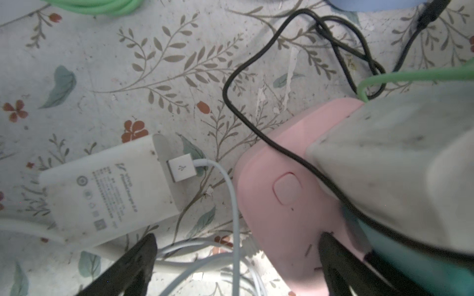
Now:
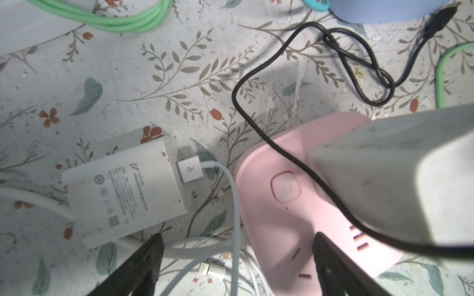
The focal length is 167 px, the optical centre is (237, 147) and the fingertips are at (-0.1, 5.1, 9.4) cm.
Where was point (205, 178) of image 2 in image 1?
[195, 176]
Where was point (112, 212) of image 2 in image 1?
[98, 215]
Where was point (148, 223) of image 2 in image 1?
[137, 225]
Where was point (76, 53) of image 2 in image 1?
[42, 38]
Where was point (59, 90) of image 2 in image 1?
[25, 80]
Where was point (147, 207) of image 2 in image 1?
[136, 209]
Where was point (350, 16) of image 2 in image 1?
[344, 3]
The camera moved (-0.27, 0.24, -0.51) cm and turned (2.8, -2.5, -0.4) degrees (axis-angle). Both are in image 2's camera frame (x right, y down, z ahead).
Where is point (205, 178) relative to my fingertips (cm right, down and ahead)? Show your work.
Match in image 1: (195, 176)
Lens distortion: small
With the camera's turn undone = (195, 176) rotated by (-2.8, 2.5, 0.4) degrees = (202, 184)
Shift in y = 184 - 178 = 6 px, too small to triangulate
Depth by eye ~ 12.2 cm
Right of the camera ~ -2.3 cm
Down from the camera ~ 2.1 cm
Offset = (right, down, depth) - fingertips = (-2.3, 2.1, 12.2) - (-0.1, 5.1, 9.4) = (-2.2, -3.0, 2.8) cm
Between the fingers? no
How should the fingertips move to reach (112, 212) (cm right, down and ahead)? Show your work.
Match in image 1: (98, 215)
Lens distortion: small
With the camera's turn undone = (98, 215) rotated by (-2.8, 2.5, 0.4) degrees = (107, 221)
Shift in y = 221 - 212 = 9 px, too small to triangulate
Depth by eye ~ 9.3 cm
Right of the camera ~ -7.0 cm
Down from the camera ~ 3.4 cm
Offset = (right, down, depth) - fingertips = (-7.0, 3.4, 9.3) - (-0.1, 5.1, 9.4) = (-6.9, -1.7, -0.1) cm
Between the fingers? no
